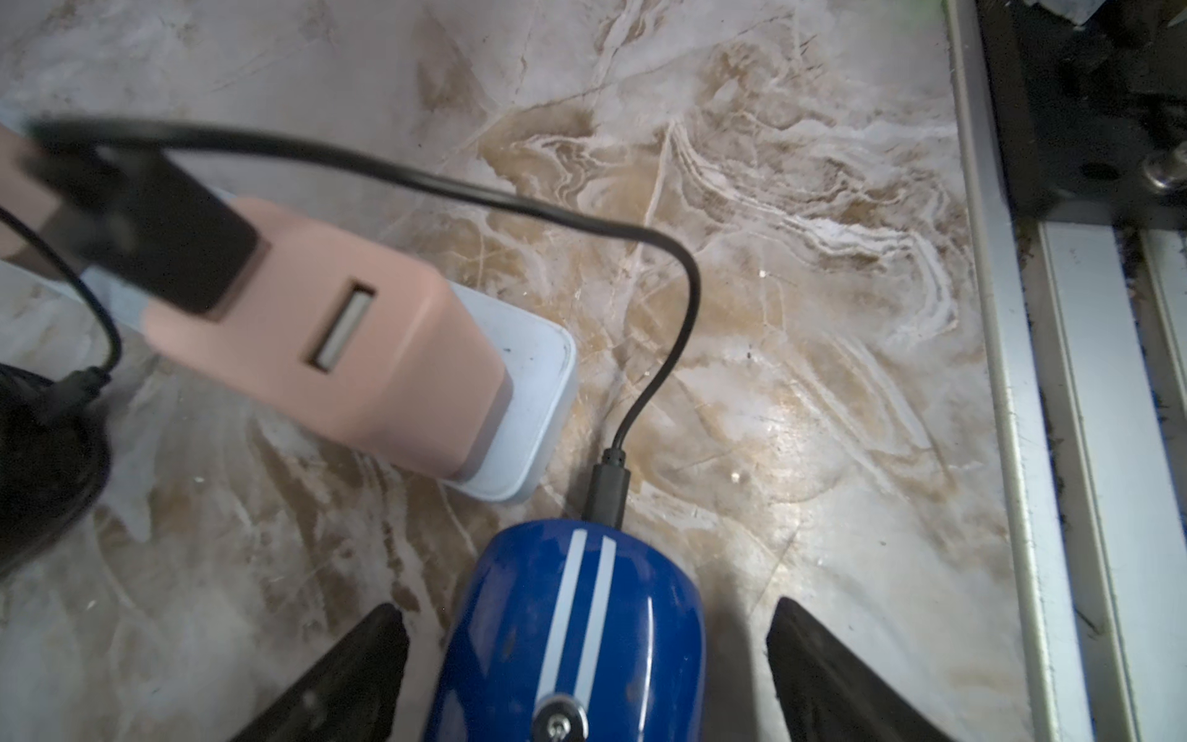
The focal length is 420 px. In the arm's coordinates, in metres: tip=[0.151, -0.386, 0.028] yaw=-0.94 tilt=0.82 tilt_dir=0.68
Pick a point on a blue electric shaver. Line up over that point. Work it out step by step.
Blue electric shaver: pixel (573, 641)
Going straight down, the gripper lands at: (586, 621)
Offset right in the picture ≈ -0.002 m
Offset up in the picture ≈ -0.001 m
Picture right, in the arm's axes = (cos(yaw), sin(yaw)) = (cos(-0.94), sin(-0.94)) = (0.590, -0.808)
Picture up, in the arm's axes = (-sin(yaw), cos(yaw)) = (0.808, 0.590)
Move = offset right × picture right + offset up × picture up = -0.002 × (0.590, -0.808) + (-0.001) × (0.808, 0.590) = (-0.002, 0.001) m
New position = tip + move = (0.151, -0.386) + (-0.002, 0.001) = (0.149, -0.385) m
Length of the move = √((-0.002)² + 0.001²) = 0.002 m
Lined up to begin with (within 0.02 m)? 0.002 < 0.02, so yes
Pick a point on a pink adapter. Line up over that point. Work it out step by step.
Pink adapter: pixel (335, 347)
Going straight down, the gripper lands at: (586, 621)
Offset right in the picture ≈ -0.031 m
Offset up in the picture ≈ 0.037 m
Picture right, in the arm's axes = (cos(yaw), sin(yaw)) = (cos(-0.94), sin(-0.94)) = (0.590, -0.808)
Picture up, in the arm's axes = (-sin(yaw), cos(yaw)) = (0.808, 0.590)
Move = offset right × picture right + offset up × picture up = -0.031 × (0.590, -0.808) + 0.037 × (0.808, 0.590) = (0.012, 0.047) m
New position = tip + move = (0.151, -0.386) + (0.012, 0.047) = (0.163, -0.339) m
Length of the move = √(0.012² + 0.047²) = 0.049 m
Lined up to begin with (within 0.02 m)? 0.049 ≥ 0.02, so no
